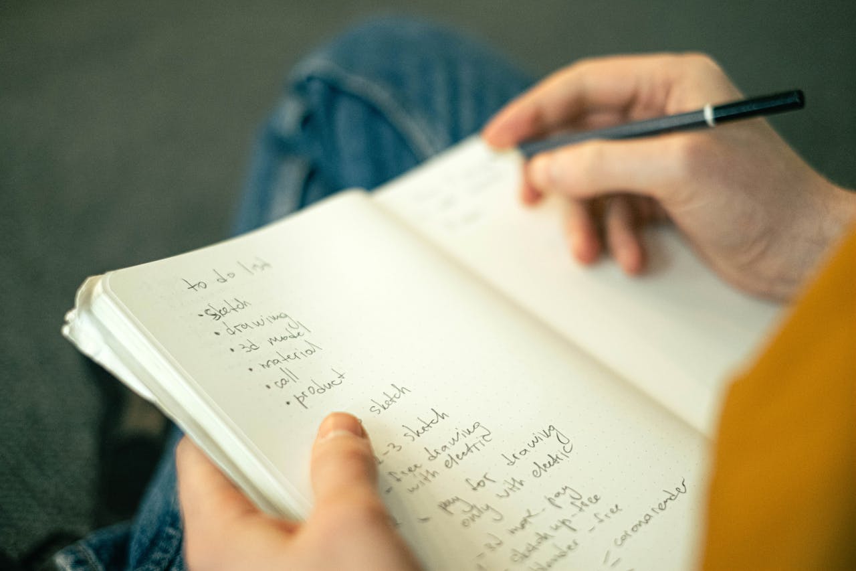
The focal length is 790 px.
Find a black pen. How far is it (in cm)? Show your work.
Pixel: (676, 120)
Endpoints: (519, 148), (804, 100)
Size in pixels = sqrt((804 - 519)^2 + (148 - 100)^2) = 289 px
Real size ≈ 12.0 cm
Distance from the camera = focal length * real size / size in pixels = 790 * 12.0 / 289 = 32.8 cm
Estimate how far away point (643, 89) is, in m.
0.386
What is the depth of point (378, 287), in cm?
30.2
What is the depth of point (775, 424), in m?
0.194
